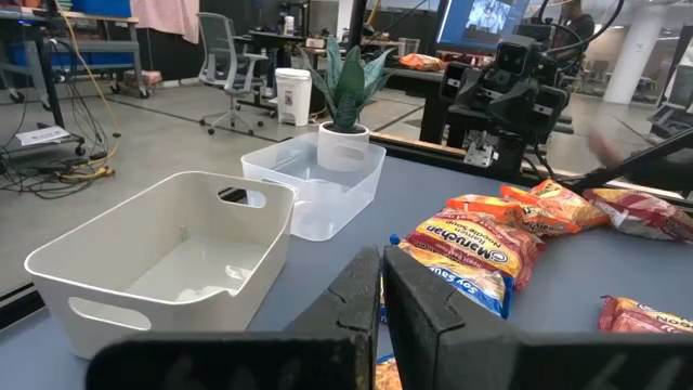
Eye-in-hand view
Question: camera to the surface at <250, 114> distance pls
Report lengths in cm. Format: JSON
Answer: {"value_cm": 432.9}

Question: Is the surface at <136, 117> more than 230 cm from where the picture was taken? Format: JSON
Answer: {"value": true}

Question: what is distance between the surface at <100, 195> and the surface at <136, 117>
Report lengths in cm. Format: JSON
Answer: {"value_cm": 196.3}

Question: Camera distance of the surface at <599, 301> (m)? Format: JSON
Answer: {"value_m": 0.376}

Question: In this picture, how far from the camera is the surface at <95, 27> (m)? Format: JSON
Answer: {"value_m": 4.166}

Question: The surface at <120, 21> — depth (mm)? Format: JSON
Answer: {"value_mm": 4048}

